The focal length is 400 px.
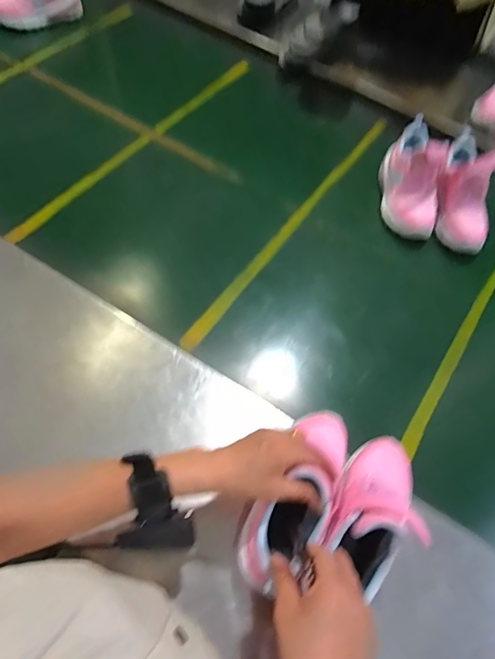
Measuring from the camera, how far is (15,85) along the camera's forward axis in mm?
815

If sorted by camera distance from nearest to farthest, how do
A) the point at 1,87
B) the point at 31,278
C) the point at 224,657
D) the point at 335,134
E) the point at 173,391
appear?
1. the point at 224,657
2. the point at 173,391
3. the point at 31,278
4. the point at 1,87
5. the point at 335,134

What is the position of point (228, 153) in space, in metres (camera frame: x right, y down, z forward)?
(-0.044, -0.406, 0.987)

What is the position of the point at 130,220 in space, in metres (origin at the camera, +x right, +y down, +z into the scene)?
(-0.210, -0.193, 0.754)

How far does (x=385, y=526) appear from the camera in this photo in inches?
14.21

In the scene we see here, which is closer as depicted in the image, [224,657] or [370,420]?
[224,657]

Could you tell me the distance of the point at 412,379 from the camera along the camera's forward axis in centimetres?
59.1

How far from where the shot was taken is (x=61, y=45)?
0.958 meters

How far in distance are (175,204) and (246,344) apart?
1.074 ft

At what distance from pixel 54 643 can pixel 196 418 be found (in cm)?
33.2

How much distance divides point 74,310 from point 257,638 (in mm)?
500

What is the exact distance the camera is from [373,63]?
3.253ft

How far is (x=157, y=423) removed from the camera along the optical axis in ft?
1.671

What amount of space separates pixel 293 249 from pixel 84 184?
38.9 cm

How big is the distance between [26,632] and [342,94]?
1.008 m

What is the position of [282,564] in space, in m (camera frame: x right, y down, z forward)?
(0.032, 0.211, 0.339)

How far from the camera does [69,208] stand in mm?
723

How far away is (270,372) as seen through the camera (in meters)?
0.592

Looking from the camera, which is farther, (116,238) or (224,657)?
(116,238)

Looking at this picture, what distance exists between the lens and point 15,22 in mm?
941

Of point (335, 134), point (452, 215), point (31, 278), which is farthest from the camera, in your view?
point (335, 134)

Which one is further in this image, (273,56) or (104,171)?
(273,56)

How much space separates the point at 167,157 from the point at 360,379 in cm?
53.2
